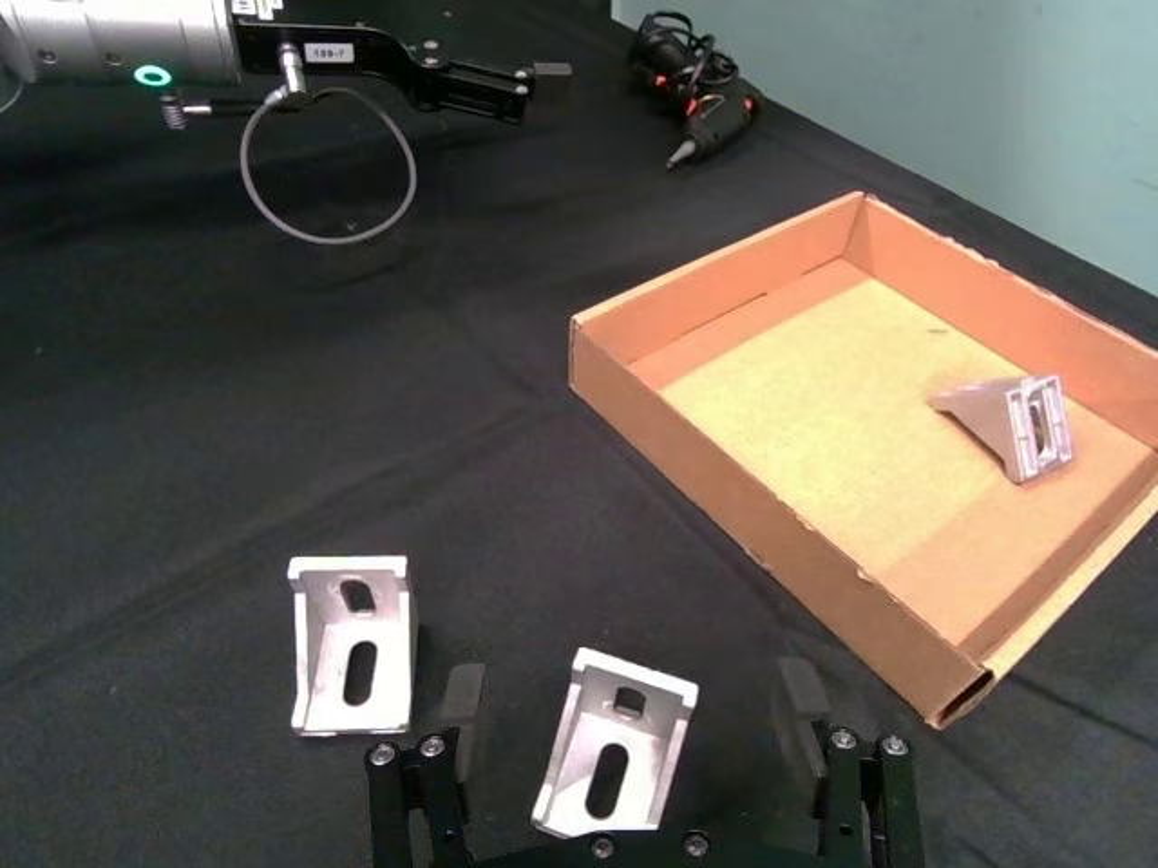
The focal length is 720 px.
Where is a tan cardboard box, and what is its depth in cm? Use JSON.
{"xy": [760, 525], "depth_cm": 26.0}
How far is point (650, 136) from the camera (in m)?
0.508
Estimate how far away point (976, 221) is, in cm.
45.4
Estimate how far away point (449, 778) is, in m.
0.129
